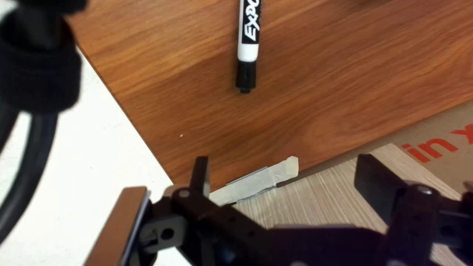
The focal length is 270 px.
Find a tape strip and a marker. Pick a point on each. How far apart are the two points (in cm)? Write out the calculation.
Tape strip: pixel (255, 182), depth ≈ 28.7 cm
Marker: pixel (249, 36), depth ≈ 21.1 cm
Gap across the image ≈ 12.8 cm
Depth gap = 28.7 − 21.1 = 7.6 cm
Straight-line distance = √(gap across the image² + depth gap²) = √(12.8² + 7.6²) = 14.9 cm
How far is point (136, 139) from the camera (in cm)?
106.7
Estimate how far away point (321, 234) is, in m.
0.088
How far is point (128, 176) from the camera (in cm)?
113.8
